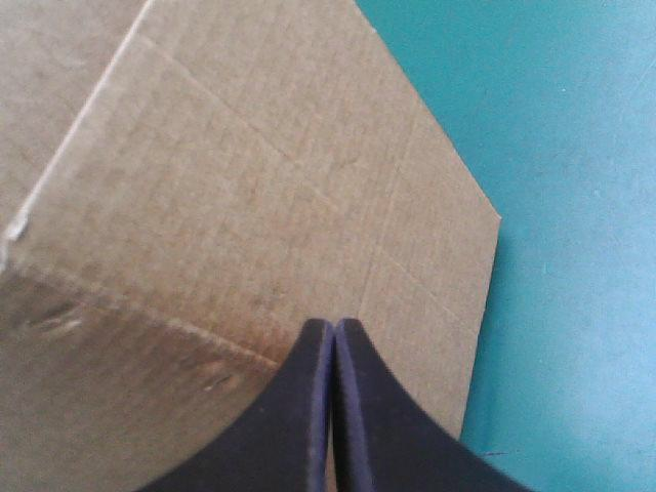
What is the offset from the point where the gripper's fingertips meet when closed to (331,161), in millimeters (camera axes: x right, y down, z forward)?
(0, -49, 16)

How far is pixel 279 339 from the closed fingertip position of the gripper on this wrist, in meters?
0.014

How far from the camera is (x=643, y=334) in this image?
0.194 meters

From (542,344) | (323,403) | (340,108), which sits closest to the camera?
(323,403)

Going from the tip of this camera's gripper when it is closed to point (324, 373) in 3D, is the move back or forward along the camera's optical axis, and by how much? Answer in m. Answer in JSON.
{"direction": "back", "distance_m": 0.029}

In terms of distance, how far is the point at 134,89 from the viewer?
0.315 ft

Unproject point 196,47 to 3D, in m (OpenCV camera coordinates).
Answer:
(-0.027, -0.036, 0.106)

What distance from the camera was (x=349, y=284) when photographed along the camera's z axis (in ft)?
0.478

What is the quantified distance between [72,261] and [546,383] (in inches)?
7.31

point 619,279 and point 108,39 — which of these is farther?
point 619,279

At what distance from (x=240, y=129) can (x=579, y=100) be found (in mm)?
198

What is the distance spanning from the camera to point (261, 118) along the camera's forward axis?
0.120m

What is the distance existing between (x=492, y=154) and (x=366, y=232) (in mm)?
137

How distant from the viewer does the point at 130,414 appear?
113mm

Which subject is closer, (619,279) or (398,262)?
(398,262)

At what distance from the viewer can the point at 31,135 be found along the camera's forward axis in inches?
3.43

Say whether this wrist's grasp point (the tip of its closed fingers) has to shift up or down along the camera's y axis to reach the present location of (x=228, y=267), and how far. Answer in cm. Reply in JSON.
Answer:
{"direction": "up", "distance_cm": 2.2}

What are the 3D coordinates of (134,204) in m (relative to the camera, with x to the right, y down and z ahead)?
(-0.036, -0.003, 0.096)

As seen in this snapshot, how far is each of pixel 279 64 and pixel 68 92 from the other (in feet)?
0.164

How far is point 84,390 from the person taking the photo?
103 millimetres

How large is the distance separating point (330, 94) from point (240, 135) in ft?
0.113

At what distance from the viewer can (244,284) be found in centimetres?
11.6

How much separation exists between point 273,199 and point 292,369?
4.4cm

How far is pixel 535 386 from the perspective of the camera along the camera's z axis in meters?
0.207

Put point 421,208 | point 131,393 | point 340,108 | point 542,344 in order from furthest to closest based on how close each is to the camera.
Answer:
point 542,344, point 421,208, point 340,108, point 131,393

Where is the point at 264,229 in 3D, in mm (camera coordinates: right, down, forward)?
(-15, 2, 121)

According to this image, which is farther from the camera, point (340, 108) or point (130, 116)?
point (340, 108)
